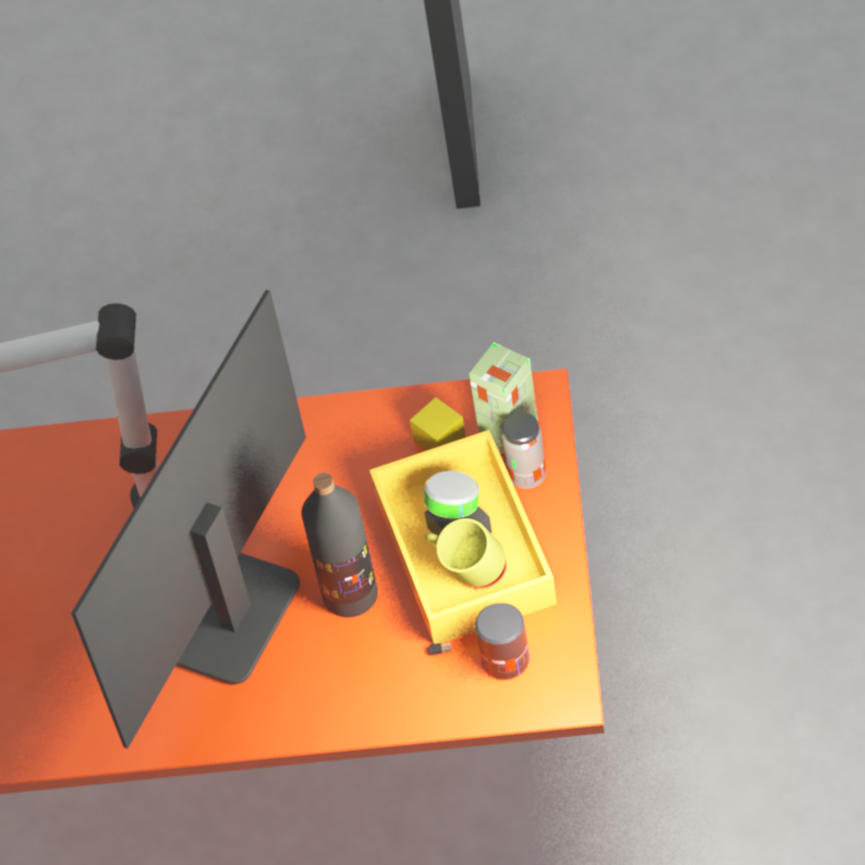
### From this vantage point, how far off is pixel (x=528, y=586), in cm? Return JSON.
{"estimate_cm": 443}

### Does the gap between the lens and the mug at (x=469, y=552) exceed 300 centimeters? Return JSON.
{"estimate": true}

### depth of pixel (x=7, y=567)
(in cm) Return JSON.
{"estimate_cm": 465}

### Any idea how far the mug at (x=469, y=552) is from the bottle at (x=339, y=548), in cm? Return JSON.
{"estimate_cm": 25}

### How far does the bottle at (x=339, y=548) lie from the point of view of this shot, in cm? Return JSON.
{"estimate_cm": 437}

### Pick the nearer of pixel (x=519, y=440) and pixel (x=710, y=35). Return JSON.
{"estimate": "pixel (x=519, y=440)"}

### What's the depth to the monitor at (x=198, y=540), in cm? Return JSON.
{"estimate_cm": 432}

